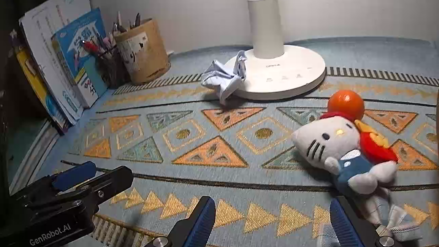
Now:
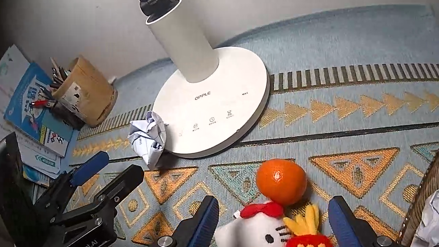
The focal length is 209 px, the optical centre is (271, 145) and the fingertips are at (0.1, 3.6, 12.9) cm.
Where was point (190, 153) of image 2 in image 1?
[264, 93]
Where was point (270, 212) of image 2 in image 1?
[345, 116]
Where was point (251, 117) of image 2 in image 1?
[316, 79]
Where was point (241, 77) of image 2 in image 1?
[305, 60]
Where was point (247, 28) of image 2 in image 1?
[306, 37]
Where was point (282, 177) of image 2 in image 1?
[351, 98]
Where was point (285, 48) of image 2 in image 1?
[332, 54]
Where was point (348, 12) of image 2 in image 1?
[378, 39]
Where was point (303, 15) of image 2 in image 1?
[347, 36]
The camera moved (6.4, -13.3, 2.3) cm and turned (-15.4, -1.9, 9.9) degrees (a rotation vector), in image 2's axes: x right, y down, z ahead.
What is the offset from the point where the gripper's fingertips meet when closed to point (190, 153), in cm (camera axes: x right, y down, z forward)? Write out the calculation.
In image 1: (264, 93)
Lens distortion: small
With the camera's turn undone = (264, 93) rotated by (15.4, 1.9, -9.9) degrees = (256, 29)
Disparity in y = 29 - 153 = -124 px
Pixels from centre = 29 - 145 = -116 px
Depth = (focal length * move down - pixels from centre * move ahead) / disparity = (209 * (-13.3) - (-116) * 2.3) / (-124) = (-2779.7 - (-266.8)) / (-124) = -2512.9 / (-124) = 20.3 cm
Right of the camera ~ -8.2 cm
Down from the camera ~ 0.8 cm
Offset = (right, down, depth) - fingertips = (-8.2, 0.8, 20.3) - (0.1, 3.6, 12.9) = (-8.3, -2.8, 7.4) cm
Would closing now pinch that exact spot? no
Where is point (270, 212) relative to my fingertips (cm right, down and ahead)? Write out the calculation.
In image 1: (345, 116)
Lens distortion: small
With the camera's turn undone = (345, 116) rotated by (15.4, 1.9, -9.9) degrees = (348, 40)
Disparity in y = 40 - 212 = -172 px
Pixels from centre = 40 - 145 = -105 px
Depth = (focal length * move down - pixels from centre * move ahead) / disparity = (209 * (-13.3) - (-105) * 2.3) / (-172) = (-2779.7 - (-241.5)) / (-172) = -2538.2 / (-172) = 14.8 cm
Right of the camera ~ 0.0 cm
Down from the camera ~ 4.9 cm
Offset = (right, down, depth) - fingertips = (0.0, 4.9, 14.8) - (0.1, 3.6, 12.9) = (-0.1, 1.3, 1.9) cm
Would closing now pinch that exact spot? maybe
